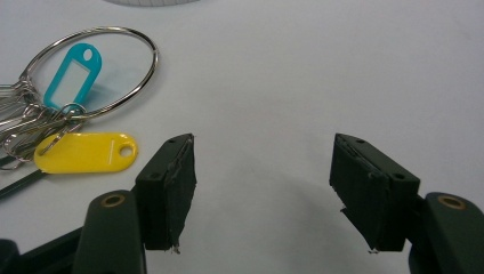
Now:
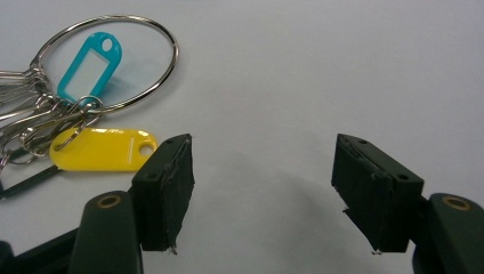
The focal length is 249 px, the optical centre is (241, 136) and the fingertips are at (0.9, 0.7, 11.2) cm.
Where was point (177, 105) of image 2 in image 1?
[157, 108]
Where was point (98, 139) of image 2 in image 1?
[80, 143]
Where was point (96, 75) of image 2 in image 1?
[79, 84]
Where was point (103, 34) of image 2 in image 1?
[84, 45]
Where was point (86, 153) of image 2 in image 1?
[68, 156]
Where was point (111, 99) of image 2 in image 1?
[94, 106]
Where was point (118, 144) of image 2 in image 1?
[98, 147]
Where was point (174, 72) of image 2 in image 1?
[154, 76]
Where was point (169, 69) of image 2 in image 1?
[149, 73]
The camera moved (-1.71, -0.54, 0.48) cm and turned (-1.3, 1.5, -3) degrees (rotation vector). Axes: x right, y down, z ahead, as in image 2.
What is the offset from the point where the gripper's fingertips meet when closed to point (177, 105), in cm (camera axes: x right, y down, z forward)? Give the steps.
Match in image 1: (157, 108)
Lens distortion: small
With the camera's turn undone = (157, 108) rotated by (1.3, -1.5, 3) degrees = (151, 97)
Disparity in x = 151 − 177 = -26 px
Pixels from centre = 151 − 241 = -90 px
Depth = (focal length × move right − pixels from centre × move ahead) ÷ disparity = (249 × (-1.71) − (-90) × 0.48) ÷ (-26) = (-425.79 − (-43.2)) ÷ (-26) = -382.59 ÷ (-26) = 14.7 cm
Right of the camera = (x − centre x) × depth ÷ focal length = (177 − 241) × 14.7 ÷ 249 = -3.8 cm
Down from the camera = (y − centre y) × depth ÷ focal length = (105 − 136) × 14.7 ÷ 249 = -1.8 cm
Offset = (right, down, depth) − fingertips = (-3.8, -1.8, 14.7) − (0.9, 0.7, 11.2) = (-4.7, -2.5, 3.5) cm
Would the fingertips close on that exact spot? no
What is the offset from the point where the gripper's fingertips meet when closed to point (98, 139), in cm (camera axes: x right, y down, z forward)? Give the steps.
Match in image 1: (80, 143)
Lens distortion: small
With the camera's turn undone = (80, 143) rotated by (1.3, -1.5, 3) degrees = (71, 129)
Disparity in x = 71 − 98 = -27 px
Pixels from centre = 71 − 241 = -170 px
Depth = (focal length × move right − pixels from centre × move ahead) ÷ disparity = (249 × (-1.71) − (-170) × 0.48) ÷ (-27) = (-425.79 − (-81.6)) ÷ (-27) = -344.19 ÷ (-27) = 12.7 cm
Right of the camera = (x − centre x) × depth ÷ focal length = (98 − 241) × 12.7 ÷ 249 = -7.3 cm
Down from the camera = (y − centre y) × depth ÷ focal length = (139 − 136) × 12.7 ÷ 249 = 0.2 cm
Offset = (right, down, depth) − fingertips = (-7.3, 0.2, 12.7) − (0.9, 0.7, 11.2) = (-8.2, -0.5, 1.5) cm
Would the fingertips close on that exact spot? no
